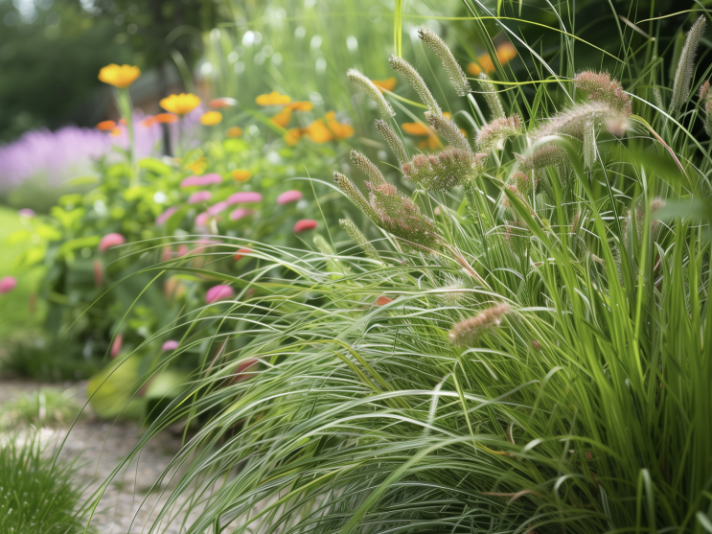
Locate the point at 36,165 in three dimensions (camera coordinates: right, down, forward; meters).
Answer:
(-5.38, -1.71, 10.60)

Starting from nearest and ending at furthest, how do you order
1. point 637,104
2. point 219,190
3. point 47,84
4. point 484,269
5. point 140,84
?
point 484,269
point 637,104
point 219,190
point 140,84
point 47,84

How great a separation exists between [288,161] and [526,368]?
6.82ft

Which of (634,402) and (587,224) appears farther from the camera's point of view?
(587,224)

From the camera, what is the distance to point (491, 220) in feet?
3.74

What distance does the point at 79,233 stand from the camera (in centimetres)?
270

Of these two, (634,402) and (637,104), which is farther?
(637,104)

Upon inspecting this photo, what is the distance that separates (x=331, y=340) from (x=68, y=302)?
1.97 metres

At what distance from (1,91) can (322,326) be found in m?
18.9

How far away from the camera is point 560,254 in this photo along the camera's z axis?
0.87m

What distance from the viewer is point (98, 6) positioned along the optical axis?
16.1ft

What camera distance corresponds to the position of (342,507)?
1.08 meters

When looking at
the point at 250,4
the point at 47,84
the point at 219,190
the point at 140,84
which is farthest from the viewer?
the point at 47,84

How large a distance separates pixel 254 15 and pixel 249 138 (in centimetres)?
105

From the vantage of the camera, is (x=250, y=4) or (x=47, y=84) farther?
(x=47, y=84)

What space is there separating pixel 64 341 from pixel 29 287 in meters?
1.76

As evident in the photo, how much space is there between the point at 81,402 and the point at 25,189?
9.29 m

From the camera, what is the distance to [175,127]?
5.11 metres

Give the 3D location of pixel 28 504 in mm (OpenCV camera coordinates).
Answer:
(-680, 493, 1305)

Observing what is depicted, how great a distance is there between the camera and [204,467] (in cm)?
100

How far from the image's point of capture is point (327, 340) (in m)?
1.03

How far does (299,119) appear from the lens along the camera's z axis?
10.7ft

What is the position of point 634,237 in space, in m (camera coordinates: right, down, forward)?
(0.39, -0.04, 0.89)
